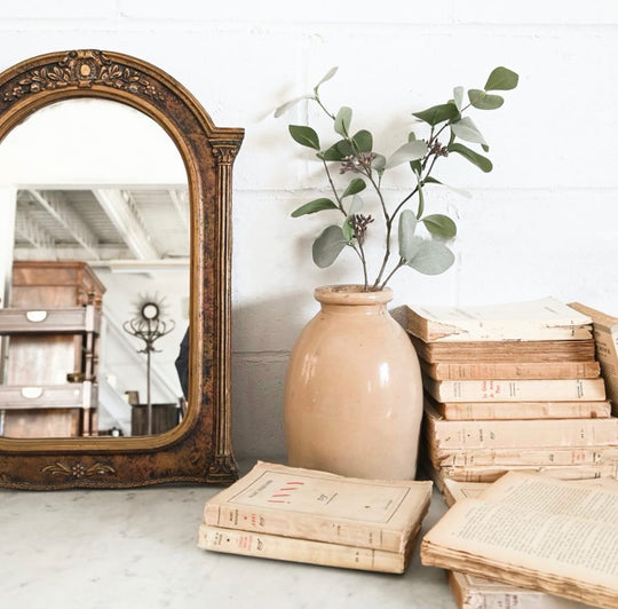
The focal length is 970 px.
1. How long would a straight line from the aged book with torn page located at (323, 506) to the beige ceramic vase located at (354, 389) be? No need to be exact.
~13cm.
2. Can you estimate how long the aged book with torn page located at (323, 506) is? No need to be exact.
~18cm.
3. Does the beige ceramic vase located at (354, 389) surpass 20cm in width? True or false?
False.
4. I need the length of the book spine located at (299, 550). No need to be exact.
~17cm.
5. Need the bigger of the vase rim located at (351, 294) and the beige ceramic vase located at (354, 389).
The beige ceramic vase.
6. How much distance lies between the vase rim located at (351, 294) and the book spine located at (299, 550), point to point? No need to be exact.
~26cm.
